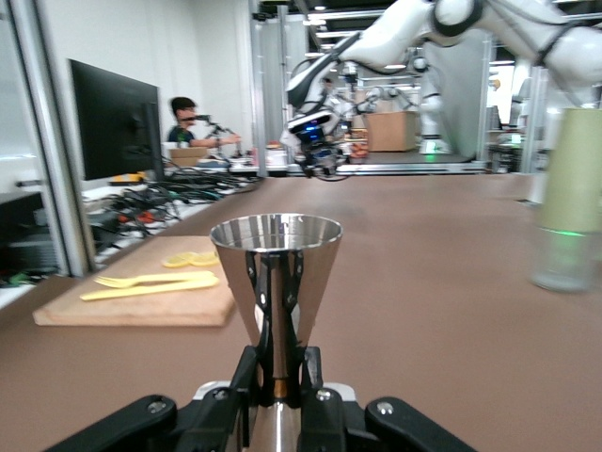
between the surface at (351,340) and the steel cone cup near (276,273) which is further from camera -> The surface at (351,340).
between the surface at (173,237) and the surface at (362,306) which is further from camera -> The surface at (173,237).
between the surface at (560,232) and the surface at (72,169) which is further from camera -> The surface at (72,169).
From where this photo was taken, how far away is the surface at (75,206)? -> 0.561 metres.
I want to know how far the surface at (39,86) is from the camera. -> 0.494 metres.
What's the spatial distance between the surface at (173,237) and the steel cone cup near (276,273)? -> 0.693 metres.
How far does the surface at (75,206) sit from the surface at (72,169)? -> 0.058 metres.
